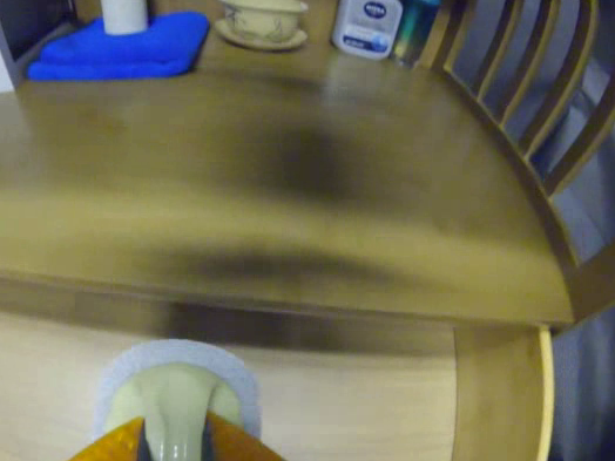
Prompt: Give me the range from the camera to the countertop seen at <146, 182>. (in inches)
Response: Around 7.3 inches

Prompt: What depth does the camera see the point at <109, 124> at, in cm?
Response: Around 21.1 centimeters

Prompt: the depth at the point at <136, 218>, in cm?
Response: Around 17.0 centimeters

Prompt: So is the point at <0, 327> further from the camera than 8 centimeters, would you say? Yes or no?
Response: Yes

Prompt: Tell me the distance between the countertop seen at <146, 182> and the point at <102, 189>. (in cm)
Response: Around 2.4 centimeters

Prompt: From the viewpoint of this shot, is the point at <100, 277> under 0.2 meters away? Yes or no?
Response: Yes

